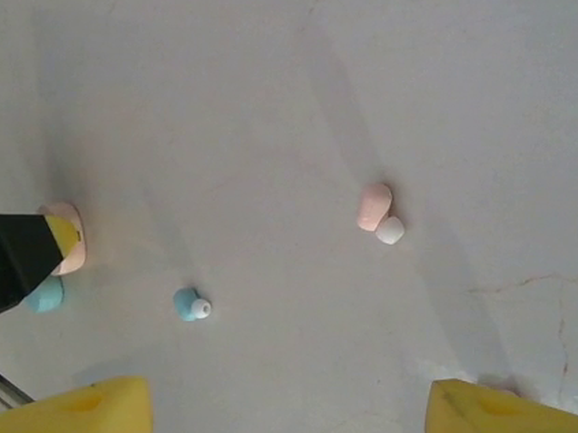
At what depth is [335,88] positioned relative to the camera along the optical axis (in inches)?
9.77

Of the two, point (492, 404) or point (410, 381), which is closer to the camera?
point (492, 404)

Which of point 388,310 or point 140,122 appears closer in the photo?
point 388,310

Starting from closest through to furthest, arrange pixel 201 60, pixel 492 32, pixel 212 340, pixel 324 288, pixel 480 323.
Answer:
pixel 492 32
pixel 480 323
pixel 324 288
pixel 201 60
pixel 212 340

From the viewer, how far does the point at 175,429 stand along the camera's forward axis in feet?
1.289

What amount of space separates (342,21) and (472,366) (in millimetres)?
160

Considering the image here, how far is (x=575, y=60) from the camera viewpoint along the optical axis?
0.591 feet

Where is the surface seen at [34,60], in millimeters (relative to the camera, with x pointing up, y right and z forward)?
(135, -219, 454)

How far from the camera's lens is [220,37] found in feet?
0.966

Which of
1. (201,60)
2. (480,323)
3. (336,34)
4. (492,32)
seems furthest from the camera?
(201,60)

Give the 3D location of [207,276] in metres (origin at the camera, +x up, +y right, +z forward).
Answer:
(-0.038, -0.052, 0.337)

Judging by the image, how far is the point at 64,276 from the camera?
48.2 centimetres

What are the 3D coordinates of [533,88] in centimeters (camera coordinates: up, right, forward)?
(4.6, 8.7, 19.0)

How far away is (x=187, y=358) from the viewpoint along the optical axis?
0.366 metres

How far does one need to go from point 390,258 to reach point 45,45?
35.2 centimetres

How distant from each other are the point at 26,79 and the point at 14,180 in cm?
11.0

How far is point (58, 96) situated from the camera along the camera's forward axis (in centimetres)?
43.5

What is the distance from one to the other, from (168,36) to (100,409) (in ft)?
0.944

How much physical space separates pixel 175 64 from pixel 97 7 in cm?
10.1

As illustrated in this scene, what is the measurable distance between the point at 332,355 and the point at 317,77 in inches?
5.50

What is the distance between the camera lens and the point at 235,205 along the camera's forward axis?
0.308m

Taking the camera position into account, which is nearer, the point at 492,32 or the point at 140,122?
the point at 492,32

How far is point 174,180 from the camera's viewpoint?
0.345m
